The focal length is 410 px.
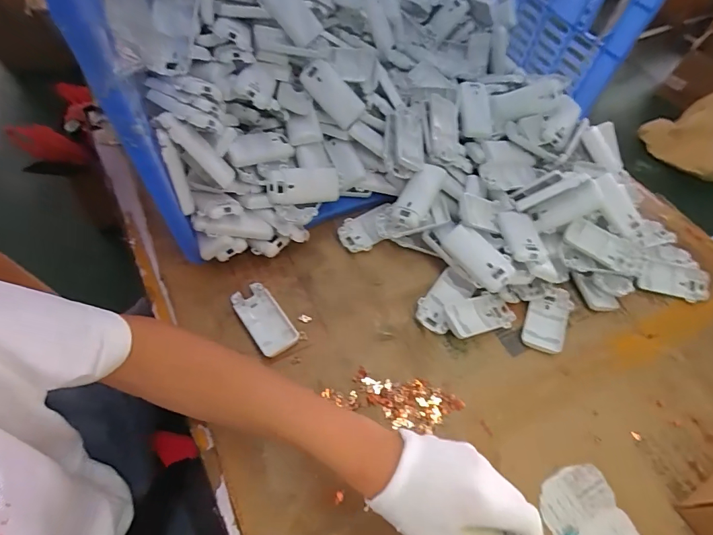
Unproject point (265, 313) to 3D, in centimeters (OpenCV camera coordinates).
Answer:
(-11.2, 5.7, 50.4)

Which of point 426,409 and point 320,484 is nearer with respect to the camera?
point 320,484

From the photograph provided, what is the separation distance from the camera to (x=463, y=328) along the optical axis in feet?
1.575

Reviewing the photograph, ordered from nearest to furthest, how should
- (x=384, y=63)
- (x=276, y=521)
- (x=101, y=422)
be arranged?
(x=276, y=521) < (x=101, y=422) < (x=384, y=63)

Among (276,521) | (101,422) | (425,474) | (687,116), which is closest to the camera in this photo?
(425,474)

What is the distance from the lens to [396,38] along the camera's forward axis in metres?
0.698

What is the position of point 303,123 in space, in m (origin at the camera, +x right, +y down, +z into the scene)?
(-0.070, -0.191, 0.541)

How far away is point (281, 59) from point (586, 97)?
19.41 inches

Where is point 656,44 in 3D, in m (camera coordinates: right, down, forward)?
(1.489, -1.105, 2.028)

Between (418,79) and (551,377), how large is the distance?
1.528 feet

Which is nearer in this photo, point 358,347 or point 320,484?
point 320,484

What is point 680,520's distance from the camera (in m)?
0.413

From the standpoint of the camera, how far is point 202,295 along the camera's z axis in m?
0.518

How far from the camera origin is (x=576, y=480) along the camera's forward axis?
428mm

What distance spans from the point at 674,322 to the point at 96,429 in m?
0.754

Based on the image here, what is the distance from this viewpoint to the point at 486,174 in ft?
1.895

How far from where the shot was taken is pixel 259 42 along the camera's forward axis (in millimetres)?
536

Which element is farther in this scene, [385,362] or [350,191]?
[350,191]

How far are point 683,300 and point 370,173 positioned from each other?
0.465 meters

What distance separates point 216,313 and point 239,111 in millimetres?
259

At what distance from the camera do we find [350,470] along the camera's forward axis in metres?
0.316

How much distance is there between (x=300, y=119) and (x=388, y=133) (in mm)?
127

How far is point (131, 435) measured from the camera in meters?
0.594
